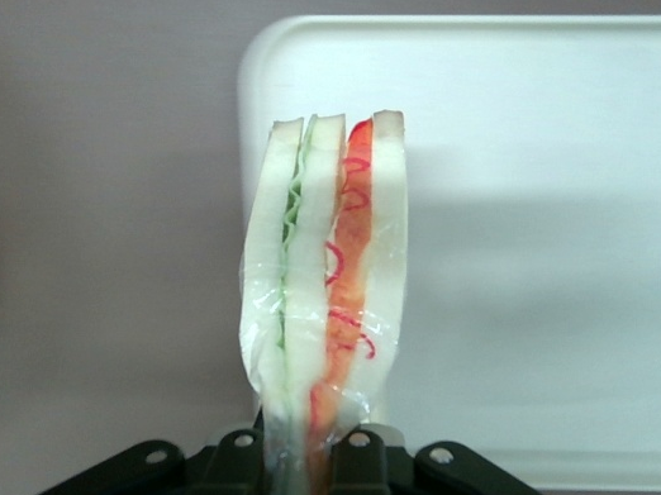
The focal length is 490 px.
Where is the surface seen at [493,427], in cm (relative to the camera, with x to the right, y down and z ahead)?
(9.9, 10.9, 29.4)

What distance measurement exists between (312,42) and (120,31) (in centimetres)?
10.0

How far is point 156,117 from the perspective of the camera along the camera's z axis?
26.7cm

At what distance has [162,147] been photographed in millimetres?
271

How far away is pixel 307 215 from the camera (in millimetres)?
146

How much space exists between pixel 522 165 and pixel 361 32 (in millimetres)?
108

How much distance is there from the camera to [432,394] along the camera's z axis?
291mm

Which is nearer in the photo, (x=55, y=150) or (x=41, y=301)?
(x=55, y=150)

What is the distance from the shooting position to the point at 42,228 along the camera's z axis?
28.7cm

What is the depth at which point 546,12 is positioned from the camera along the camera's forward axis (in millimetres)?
239

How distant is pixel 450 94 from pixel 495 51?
0.03 meters

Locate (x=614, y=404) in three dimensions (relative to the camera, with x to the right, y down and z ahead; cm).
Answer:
(17.0, 9.4, 28.5)

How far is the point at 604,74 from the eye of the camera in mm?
242

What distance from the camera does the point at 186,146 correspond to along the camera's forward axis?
0.27 meters

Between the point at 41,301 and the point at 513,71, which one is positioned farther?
the point at 41,301

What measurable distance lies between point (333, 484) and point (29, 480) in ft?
1.06

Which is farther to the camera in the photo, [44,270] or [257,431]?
[44,270]
